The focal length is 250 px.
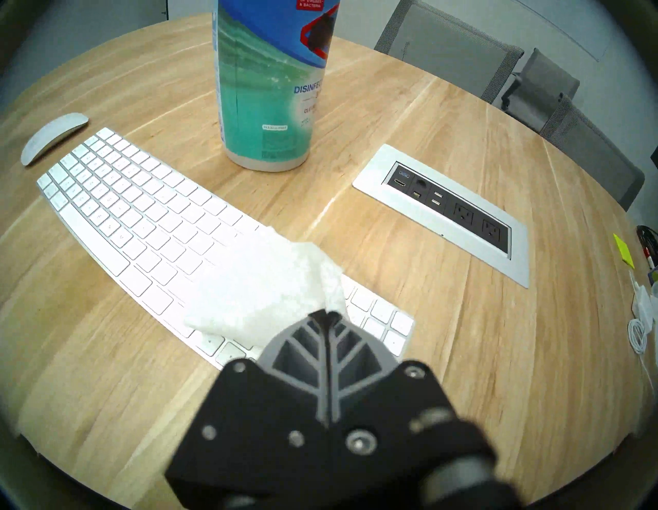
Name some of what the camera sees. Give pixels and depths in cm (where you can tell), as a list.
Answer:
- slim white keyboard (135,227): 20.2 cm
- white wipe (263,295)
- white oval mouse (49,137)

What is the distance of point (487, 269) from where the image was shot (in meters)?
0.270

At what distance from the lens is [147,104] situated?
12.32 inches

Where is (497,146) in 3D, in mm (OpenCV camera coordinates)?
(355, -211, 467)

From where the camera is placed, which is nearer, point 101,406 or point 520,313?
point 101,406

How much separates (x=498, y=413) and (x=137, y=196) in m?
0.384

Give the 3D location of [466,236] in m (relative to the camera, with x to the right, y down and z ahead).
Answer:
(0.171, -0.015, 0.291)

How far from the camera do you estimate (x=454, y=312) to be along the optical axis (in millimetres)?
230

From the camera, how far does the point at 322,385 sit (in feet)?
0.234

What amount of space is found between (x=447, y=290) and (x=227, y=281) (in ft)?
0.673

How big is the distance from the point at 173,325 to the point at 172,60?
51.1cm

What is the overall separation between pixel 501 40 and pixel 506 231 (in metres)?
2.224

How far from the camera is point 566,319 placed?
25.7cm

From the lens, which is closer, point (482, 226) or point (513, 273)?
point (513, 273)

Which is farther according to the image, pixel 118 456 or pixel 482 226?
pixel 482 226

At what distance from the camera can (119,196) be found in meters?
0.216

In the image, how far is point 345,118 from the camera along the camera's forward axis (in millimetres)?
382

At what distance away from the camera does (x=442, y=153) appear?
388 mm
